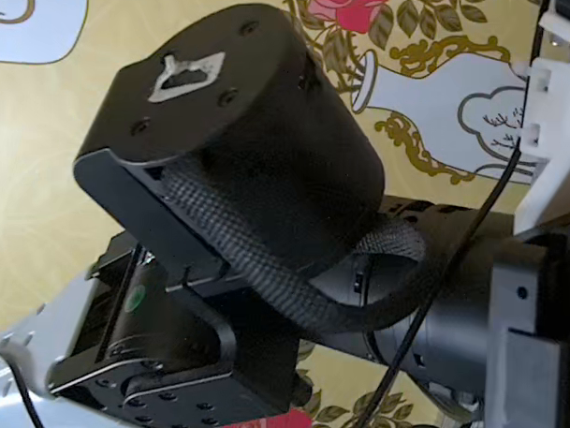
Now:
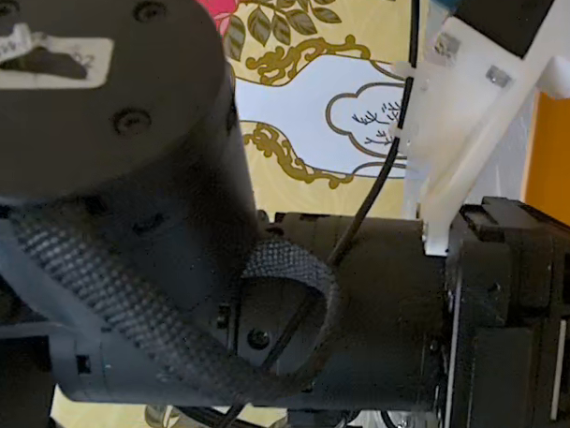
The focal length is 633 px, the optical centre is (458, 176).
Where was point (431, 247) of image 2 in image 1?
moved
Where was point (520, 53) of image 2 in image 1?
moved
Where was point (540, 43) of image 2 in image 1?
moved
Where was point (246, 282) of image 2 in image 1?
moved
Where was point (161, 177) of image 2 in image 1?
moved
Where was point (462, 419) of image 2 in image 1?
moved
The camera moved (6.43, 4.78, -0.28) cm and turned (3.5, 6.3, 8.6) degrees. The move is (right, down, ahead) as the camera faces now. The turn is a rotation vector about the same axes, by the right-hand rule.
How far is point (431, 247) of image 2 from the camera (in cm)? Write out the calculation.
Same point in image 1: it moved, so can't triangulate
Depth by eye ~ 19.4 cm
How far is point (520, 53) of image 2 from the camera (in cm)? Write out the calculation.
Same point in image 1: it moved, so can't triangulate
Depth by eye ~ 19.1 cm
